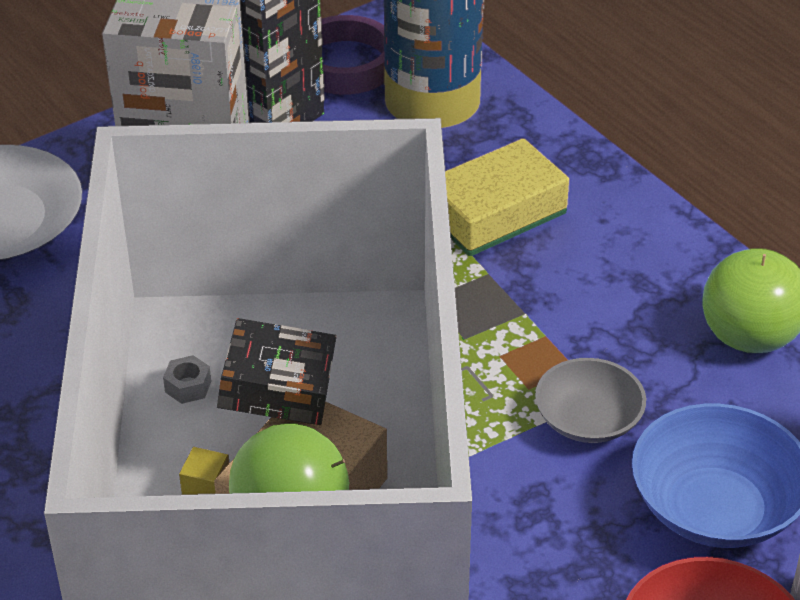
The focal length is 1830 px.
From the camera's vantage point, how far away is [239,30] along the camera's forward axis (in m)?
1.518

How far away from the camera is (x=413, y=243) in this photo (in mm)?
1467

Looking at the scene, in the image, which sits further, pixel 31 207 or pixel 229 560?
pixel 31 207

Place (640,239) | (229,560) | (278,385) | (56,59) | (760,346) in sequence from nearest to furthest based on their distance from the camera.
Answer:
(229,560), (278,385), (760,346), (640,239), (56,59)

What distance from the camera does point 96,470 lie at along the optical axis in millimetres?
1258

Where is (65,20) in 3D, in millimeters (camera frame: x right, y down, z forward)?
(-520, -435, 2854)

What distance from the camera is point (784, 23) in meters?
2.841

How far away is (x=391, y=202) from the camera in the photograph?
1.436 meters

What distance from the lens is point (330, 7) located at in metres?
2.877

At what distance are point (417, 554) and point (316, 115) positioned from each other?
61.7cm

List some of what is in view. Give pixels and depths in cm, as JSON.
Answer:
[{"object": "nut", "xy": [187, 371], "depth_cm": 142.5}]

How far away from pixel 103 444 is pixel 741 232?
4.528 feet

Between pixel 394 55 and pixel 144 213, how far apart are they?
0.312 m

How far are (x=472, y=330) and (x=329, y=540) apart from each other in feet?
1.207

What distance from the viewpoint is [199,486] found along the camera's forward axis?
1325mm

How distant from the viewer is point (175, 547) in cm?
114.0

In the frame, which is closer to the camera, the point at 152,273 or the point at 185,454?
the point at 185,454

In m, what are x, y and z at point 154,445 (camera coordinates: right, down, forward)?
(-0.184, 0.109, 1.378)
